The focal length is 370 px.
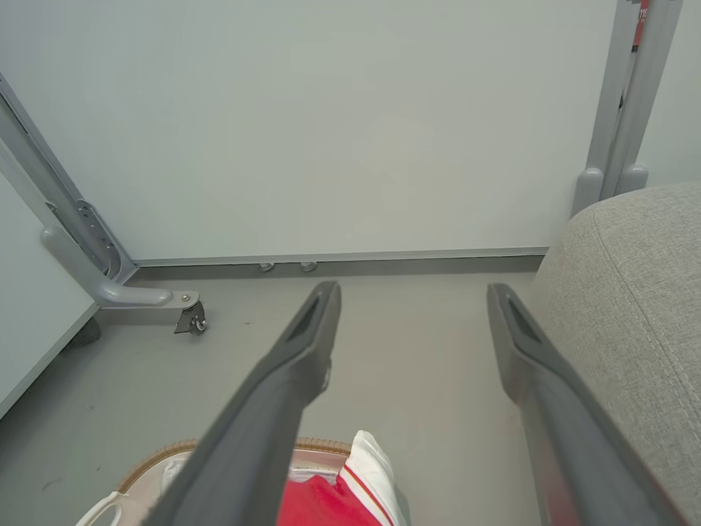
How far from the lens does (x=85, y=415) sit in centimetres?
68.1

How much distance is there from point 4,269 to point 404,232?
0.651 metres

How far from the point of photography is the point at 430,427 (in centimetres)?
52.2

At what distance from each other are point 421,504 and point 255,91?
2.047 ft

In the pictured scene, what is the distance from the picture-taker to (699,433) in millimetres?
164

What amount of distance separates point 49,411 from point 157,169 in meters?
0.472

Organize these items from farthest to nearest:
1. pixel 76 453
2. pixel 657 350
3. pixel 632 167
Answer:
pixel 76 453 → pixel 632 167 → pixel 657 350

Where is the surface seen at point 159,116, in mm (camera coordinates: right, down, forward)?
(-312, -241, 643)

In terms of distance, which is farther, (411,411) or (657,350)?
(411,411)

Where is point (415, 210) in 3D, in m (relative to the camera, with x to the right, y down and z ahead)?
(0.117, -0.094, 0.656)

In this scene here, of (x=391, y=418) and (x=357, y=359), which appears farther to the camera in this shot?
(x=357, y=359)

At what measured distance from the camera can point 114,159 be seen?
2.352 ft

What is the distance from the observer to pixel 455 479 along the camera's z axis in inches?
18.15

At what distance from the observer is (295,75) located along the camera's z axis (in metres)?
0.553

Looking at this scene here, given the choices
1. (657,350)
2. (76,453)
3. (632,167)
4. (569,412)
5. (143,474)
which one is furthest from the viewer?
(76,453)

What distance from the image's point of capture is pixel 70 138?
2.313 ft

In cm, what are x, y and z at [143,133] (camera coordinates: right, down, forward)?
(-35.0, -22.1, 66.9)

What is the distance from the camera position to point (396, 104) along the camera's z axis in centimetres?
54.8

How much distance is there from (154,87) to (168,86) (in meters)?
0.026

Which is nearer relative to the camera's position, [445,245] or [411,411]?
[411,411]

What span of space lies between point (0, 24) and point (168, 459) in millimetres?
688

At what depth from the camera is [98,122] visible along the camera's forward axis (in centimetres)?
67.3

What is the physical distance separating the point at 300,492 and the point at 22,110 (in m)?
0.780
